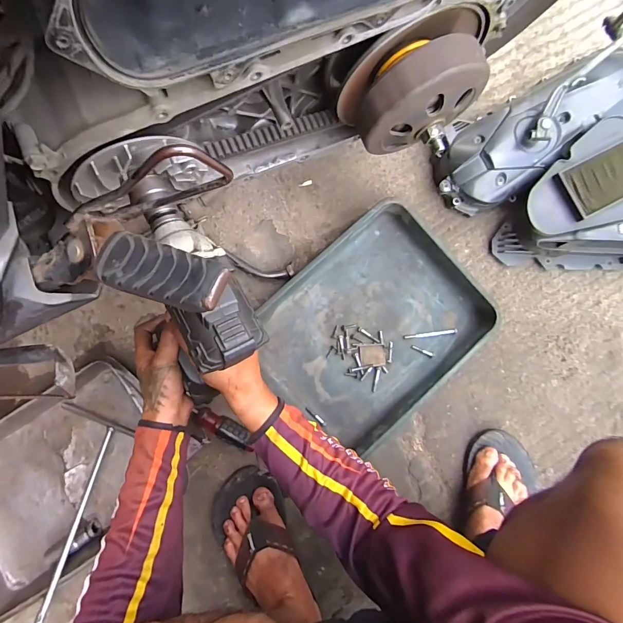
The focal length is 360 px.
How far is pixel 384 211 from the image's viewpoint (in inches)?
22.59

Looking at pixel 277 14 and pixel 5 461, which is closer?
pixel 277 14

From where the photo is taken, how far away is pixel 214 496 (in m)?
0.562

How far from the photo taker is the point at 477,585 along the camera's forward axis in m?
0.269

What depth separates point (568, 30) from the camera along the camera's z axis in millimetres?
632

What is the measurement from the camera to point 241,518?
537 mm

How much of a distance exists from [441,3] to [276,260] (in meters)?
0.394

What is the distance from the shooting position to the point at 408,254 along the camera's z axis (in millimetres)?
601

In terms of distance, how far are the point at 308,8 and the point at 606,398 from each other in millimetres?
708

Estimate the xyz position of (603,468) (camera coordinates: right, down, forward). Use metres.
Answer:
(0.193, 0.104, 0.236)

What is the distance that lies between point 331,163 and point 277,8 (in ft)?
1.291

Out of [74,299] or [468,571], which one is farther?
[468,571]

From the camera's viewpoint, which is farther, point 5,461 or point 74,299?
point 5,461

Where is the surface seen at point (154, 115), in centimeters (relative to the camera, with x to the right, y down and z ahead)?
(-10.7, -13.4, 24.4)

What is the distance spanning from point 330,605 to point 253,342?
53.0 centimetres

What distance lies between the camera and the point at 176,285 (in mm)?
188

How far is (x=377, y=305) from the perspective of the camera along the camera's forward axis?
583mm

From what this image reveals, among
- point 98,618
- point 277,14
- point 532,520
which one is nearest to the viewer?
point 277,14

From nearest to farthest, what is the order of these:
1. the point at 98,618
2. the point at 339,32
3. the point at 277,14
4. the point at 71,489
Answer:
the point at 277,14 < the point at 339,32 < the point at 98,618 < the point at 71,489

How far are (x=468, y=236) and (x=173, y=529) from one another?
59.5 centimetres

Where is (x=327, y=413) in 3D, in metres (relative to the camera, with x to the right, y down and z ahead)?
(0.026, 0.162, 0.570)

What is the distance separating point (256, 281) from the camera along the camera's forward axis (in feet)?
1.914

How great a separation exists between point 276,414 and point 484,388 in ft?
1.318
